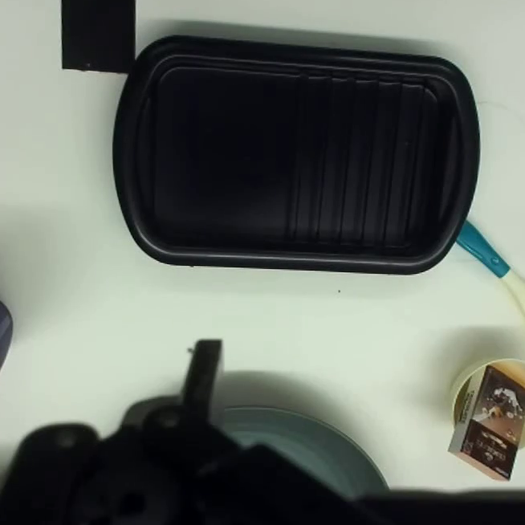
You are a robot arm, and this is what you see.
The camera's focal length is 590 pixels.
Teleop here, how wide is the cardboard box at (497, 398) so I can set the jaws? Answer: 5.1 centimetres
In the real world, how long is the cardboard box at (497, 398)? Answer: 8.3 centimetres
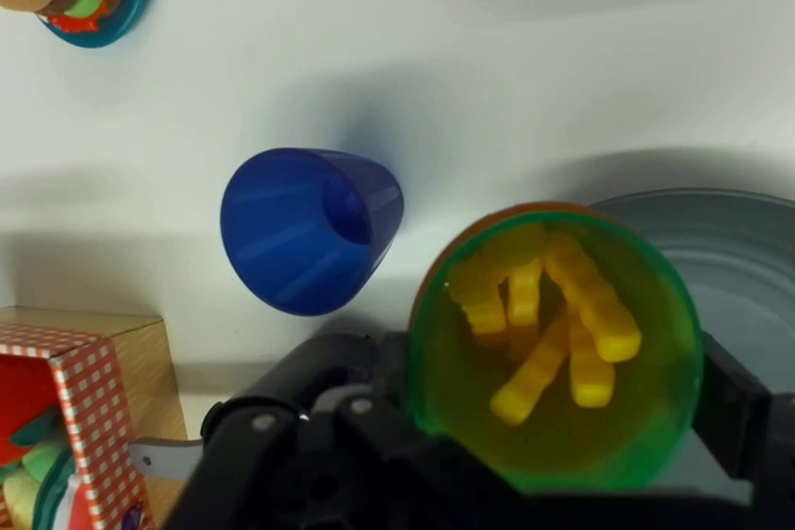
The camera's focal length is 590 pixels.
Teleop here, how wide is the blue cup at (311, 208) so I can set the jaws? Answer: 8.1 centimetres
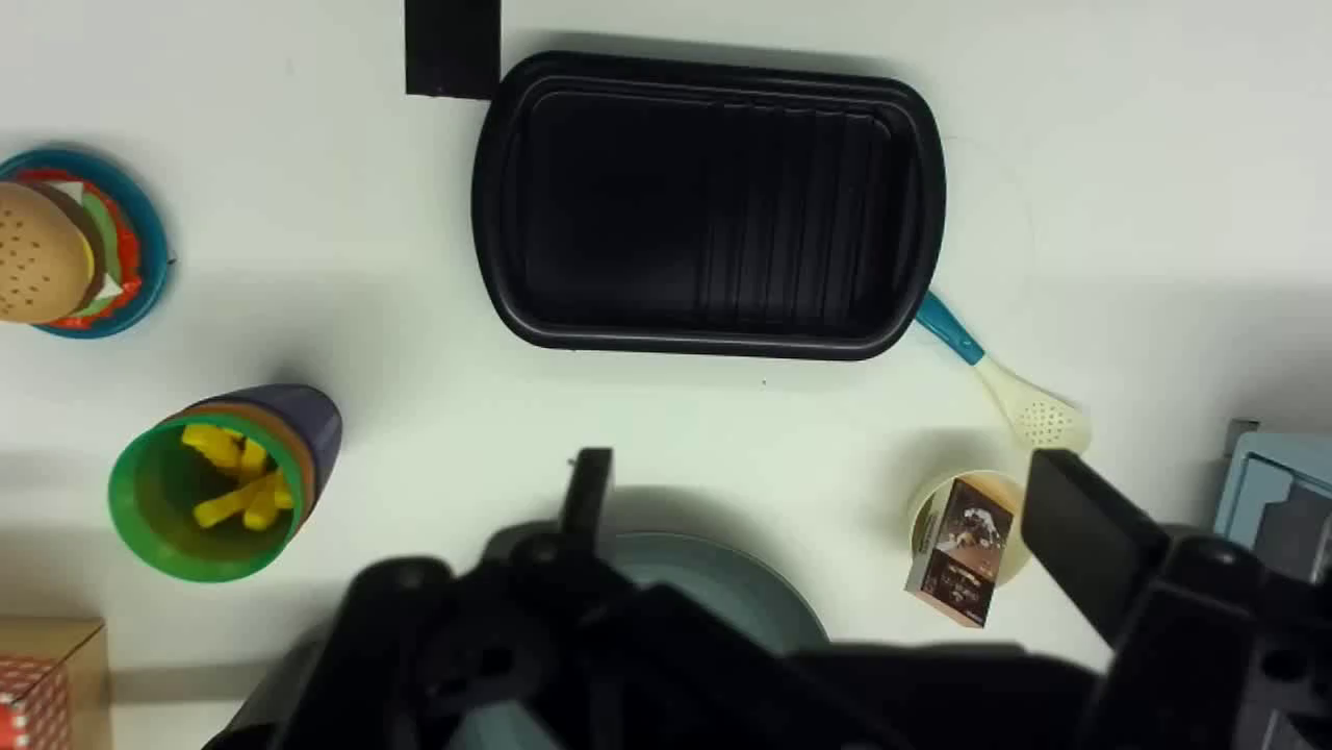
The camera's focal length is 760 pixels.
Teleop here, how wide is the green cup at (163, 477) so I can set the jaws? Answer: 8.0 centimetres
